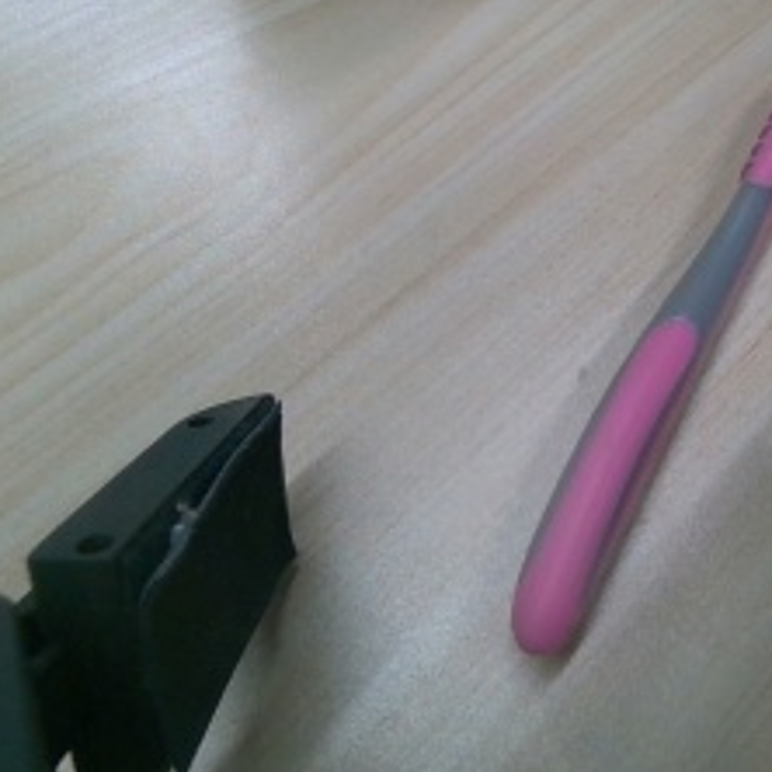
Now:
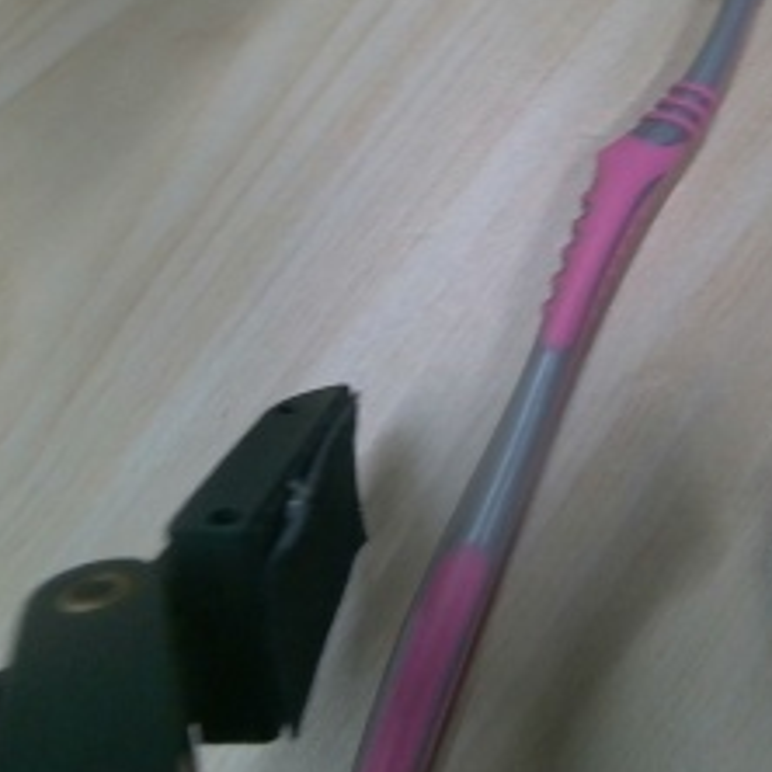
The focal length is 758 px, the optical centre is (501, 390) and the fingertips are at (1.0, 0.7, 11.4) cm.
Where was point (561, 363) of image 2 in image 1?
[763, 207]
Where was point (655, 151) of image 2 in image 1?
out of view
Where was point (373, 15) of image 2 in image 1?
out of view
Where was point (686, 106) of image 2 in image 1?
out of view
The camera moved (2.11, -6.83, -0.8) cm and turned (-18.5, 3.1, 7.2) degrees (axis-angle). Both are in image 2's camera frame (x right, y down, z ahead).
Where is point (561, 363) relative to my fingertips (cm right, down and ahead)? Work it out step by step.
In image 1: (763, 207)
Lens distortion: small
Corrected for the turn = (763, 207) rotated by (18.5, -3.1, -7.2) degrees = (709, -114)
Parallax in y = -114 - 363 = -477 px
Pixels from centre = -114 - 390 = -504 px
Depth = (focal length · move down - pixels from centre · move ahead) / parallax = (758 · (-6.83) - (-504) · (-0.8)) / (-477) = (-5177.14 - 403.2) / (-477) = -5580.34 / (-477) = 11.7 cm
Right of the camera = (x - centre x) · depth / focal length = (561 - 501) · 11.7 / 758 = 0.9 cm
Down from the camera = (y - centre y) · depth / focal length = (363 - 390) · 11.7 / 758 = -0.4 cm
Offset = (right, down, depth) - fingertips = (0.9, -0.4, 11.7) - (1.0, 0.7, 11.4) = (-0.1, -1.1, 0.3) cm
Between the fingers? maybe
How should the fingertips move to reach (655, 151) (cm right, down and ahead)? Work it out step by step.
In image 1: out of view, so can't triangulate
Depth by eye ≈ 12.5 cm
Right of the camera = (x - centre x) · depth / focal length = (655 - 501) · 12.5 / 758 = 2.5 cm
Down from the camera = (y - centre y) · depth / focal length = (151 - 390) · 12.5 / 758 = -3.9 cm
Offset = (right, down, depth) - fingertips = (2.5, -3.9, 12.5) - (1.0, 0.7, 11.4) = (1.5, -4.6, 1.1) cm
Between the fingers? no
